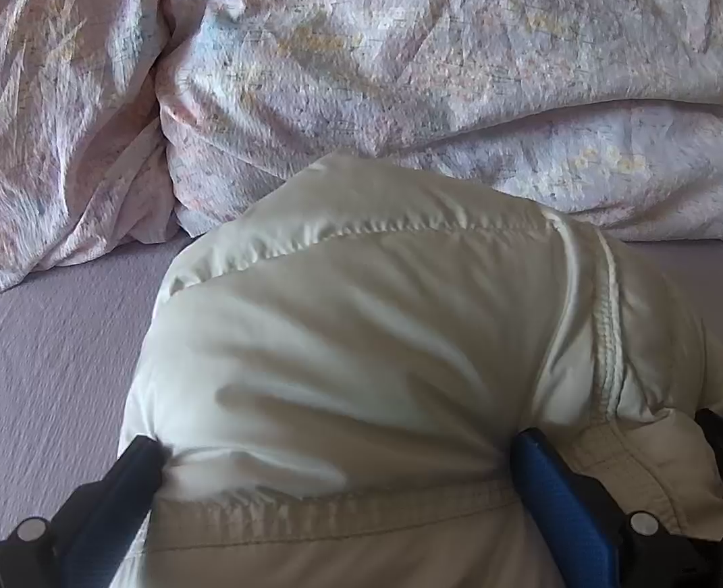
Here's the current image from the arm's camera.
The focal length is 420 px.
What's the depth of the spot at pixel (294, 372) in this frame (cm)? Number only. 9.6
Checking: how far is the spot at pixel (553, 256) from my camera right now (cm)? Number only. 11.8
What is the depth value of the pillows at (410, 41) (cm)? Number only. 21.8
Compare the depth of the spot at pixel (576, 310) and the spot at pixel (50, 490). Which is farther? spot at pixel (50, 490)
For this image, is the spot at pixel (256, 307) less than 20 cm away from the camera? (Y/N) Y
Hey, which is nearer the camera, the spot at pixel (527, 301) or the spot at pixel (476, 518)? spot at pixel (476, 518)
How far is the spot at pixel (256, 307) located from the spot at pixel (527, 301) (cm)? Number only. 7.5
